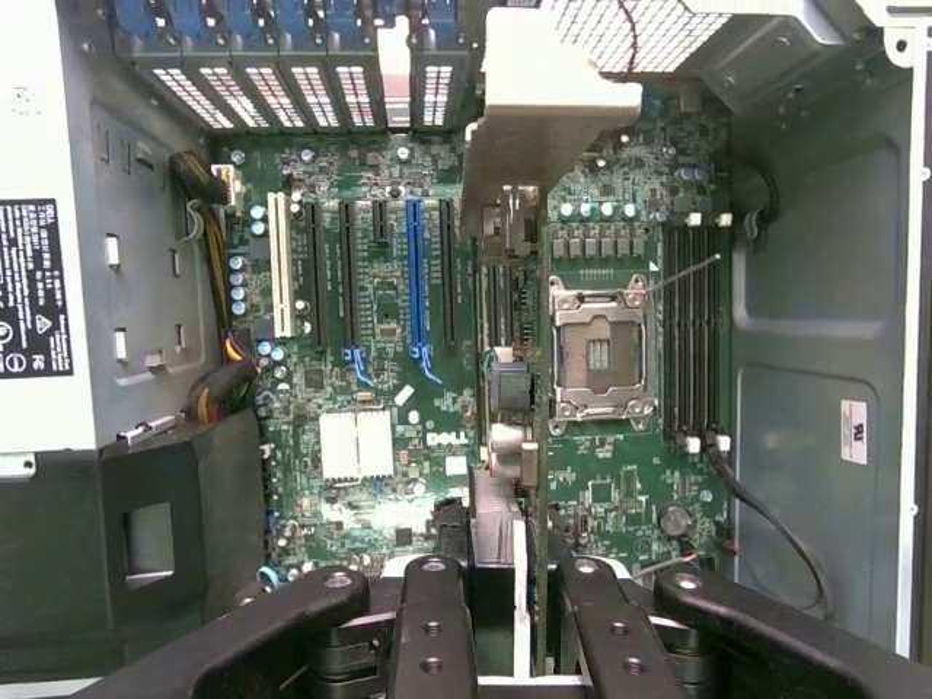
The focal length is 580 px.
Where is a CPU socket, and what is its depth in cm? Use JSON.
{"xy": [603, 357], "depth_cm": 37.3}
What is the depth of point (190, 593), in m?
0.24
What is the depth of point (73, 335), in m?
0.21
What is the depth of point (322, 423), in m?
0.36
